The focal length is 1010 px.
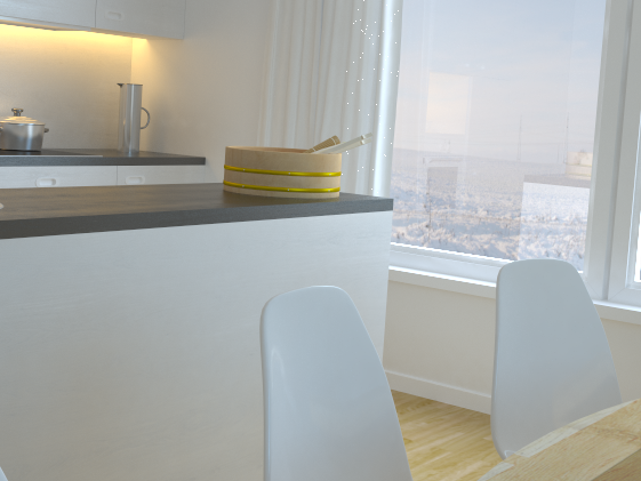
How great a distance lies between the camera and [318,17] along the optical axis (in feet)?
15.1

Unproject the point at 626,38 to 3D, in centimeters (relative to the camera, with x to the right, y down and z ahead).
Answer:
(119, -79, 393)

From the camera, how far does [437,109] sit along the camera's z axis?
4456 mm

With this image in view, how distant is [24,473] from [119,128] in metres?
3.21

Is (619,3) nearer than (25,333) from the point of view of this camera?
No

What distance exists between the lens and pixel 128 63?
5446 mm

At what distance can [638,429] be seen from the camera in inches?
66.8

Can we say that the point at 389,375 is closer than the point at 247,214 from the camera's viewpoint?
No

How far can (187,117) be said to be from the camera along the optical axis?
5231 millimetres

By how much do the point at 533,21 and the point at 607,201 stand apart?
0.81m

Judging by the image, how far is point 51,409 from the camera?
2263 mm

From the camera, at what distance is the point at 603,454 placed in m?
1.55

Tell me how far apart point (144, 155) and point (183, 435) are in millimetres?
2537

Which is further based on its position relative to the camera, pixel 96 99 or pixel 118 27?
pixel 96 99

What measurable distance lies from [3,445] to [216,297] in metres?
0.70

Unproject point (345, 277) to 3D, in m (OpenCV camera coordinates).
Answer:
(0.08, 0.11, 3.13)

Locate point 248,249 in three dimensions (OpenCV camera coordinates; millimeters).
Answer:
(-195, 24, 2739)

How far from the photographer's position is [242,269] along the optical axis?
2.73 meters

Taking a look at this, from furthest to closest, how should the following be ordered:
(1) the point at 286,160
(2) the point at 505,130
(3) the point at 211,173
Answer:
(3) the point at 211,173
(2) the point at 505,130
(1) the point at 286,160

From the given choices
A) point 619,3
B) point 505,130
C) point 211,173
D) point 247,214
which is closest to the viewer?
point 247,214

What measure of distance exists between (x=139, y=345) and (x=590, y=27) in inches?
95.9

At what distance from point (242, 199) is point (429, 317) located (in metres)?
1.73

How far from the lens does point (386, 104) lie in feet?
14.6
